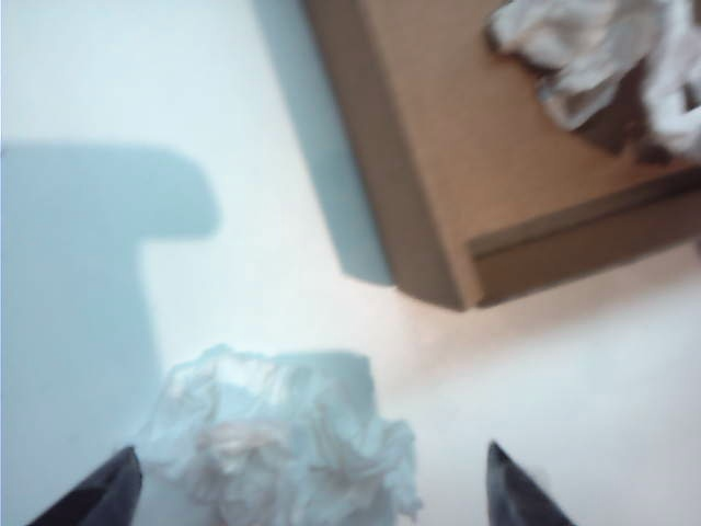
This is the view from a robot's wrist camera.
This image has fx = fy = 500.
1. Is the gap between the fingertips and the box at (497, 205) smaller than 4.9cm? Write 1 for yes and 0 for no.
0
